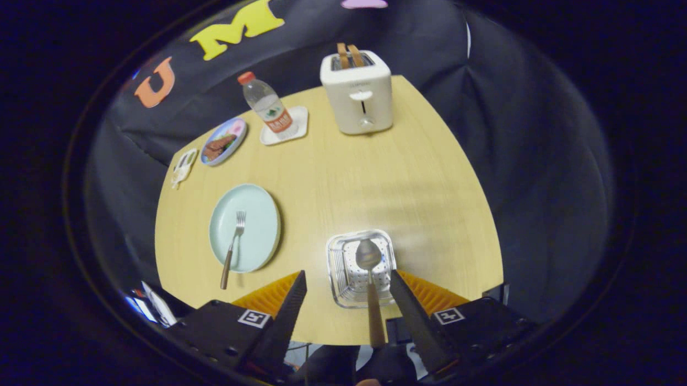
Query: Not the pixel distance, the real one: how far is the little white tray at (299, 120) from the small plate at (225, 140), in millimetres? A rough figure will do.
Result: 257 millimeters
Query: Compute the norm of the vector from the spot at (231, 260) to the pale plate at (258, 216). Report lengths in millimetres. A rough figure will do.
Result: 136 millimeters
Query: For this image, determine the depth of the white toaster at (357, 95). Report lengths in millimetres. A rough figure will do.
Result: 257 millimeters
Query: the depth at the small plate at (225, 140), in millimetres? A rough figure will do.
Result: 447 millimeters
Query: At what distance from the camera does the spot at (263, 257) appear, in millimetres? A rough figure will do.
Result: 297 millimeters
